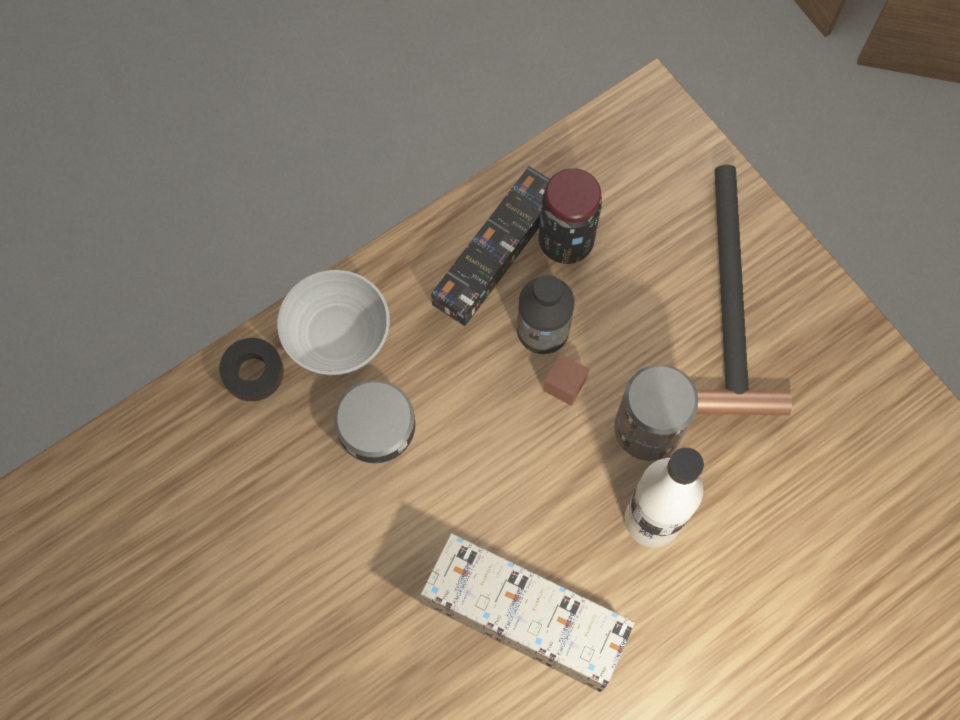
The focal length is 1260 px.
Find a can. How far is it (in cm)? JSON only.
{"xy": [655, 412], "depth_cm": 125.6}
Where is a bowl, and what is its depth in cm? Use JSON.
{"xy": [333, 322], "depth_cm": 140.2}
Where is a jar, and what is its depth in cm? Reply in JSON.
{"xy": [569, 216], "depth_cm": 131.8}
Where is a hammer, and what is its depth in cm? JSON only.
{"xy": [735, 318], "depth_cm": 138.0}
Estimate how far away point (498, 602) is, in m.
1.234
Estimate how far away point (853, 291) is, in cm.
141.8
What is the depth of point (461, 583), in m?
1.240
